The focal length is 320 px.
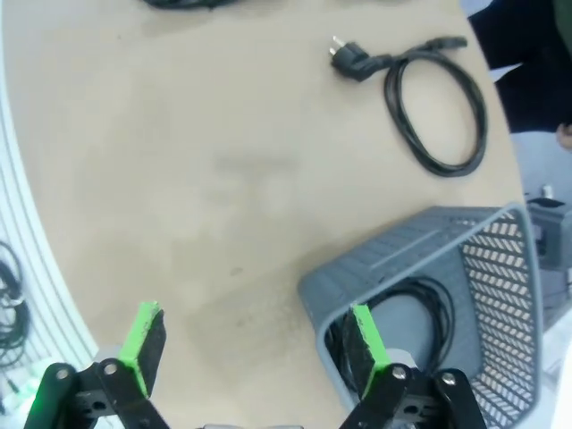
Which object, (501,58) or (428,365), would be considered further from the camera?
(501,58)

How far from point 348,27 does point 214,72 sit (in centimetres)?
15.9

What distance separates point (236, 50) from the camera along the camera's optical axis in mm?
306

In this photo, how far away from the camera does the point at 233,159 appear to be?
1.032 feet

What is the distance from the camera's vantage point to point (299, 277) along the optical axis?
0.339 m

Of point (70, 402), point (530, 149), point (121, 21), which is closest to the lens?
point (70, 402)

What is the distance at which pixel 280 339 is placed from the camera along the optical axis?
339 mm

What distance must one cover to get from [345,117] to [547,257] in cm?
143.8

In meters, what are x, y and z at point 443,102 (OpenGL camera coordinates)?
(0.189, 0.143, -0.345)

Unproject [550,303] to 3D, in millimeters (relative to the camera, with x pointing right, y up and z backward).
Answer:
(1616, -508, -1475)

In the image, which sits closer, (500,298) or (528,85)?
(500,298)

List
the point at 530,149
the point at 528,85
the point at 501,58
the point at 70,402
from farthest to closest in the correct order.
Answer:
the point at 530,149, the point at 501,58, the point at 528,85, the point at 70,402

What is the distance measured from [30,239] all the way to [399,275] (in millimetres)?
384

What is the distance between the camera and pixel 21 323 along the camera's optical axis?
29.3 centimetres

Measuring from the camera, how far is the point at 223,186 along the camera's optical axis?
12.41 inches

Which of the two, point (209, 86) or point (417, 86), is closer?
point (209, 86)

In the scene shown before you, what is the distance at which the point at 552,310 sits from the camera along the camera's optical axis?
1.487m

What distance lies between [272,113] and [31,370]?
1.479 ft

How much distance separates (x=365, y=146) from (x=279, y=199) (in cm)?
10.9

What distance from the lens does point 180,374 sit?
1.042 ft

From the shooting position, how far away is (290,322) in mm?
340

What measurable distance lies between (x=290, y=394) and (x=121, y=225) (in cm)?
27.0

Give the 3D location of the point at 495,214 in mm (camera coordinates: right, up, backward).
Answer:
(174, 6, -234)
